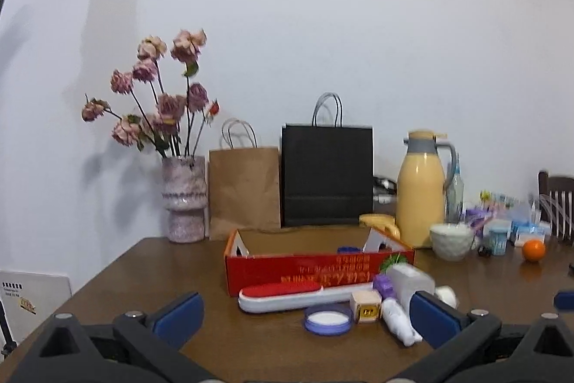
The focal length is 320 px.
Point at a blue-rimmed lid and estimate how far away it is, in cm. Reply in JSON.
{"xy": [325, 319], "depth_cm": 42.3}
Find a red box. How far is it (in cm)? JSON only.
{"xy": [298, 256], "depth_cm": 51.2}
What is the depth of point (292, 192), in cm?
88.4
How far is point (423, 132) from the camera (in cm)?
80.8
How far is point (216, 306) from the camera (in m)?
0.476
